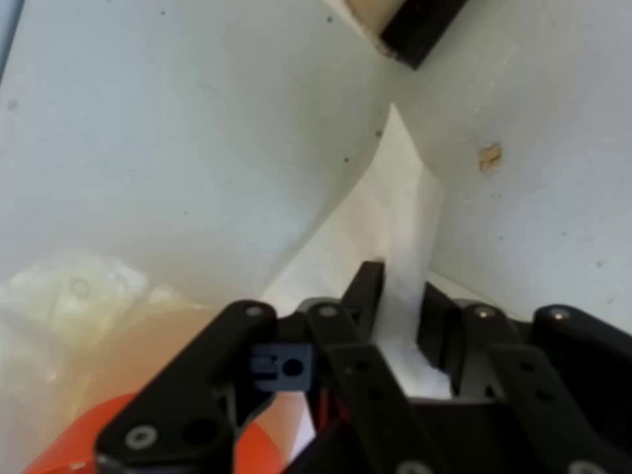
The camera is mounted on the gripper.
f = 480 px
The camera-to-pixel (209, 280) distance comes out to 7.1 inches.
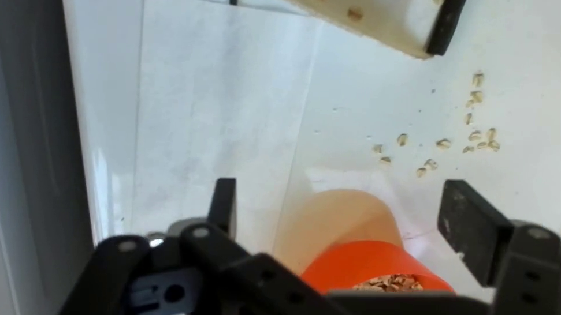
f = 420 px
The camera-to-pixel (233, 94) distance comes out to 9.4 inches.
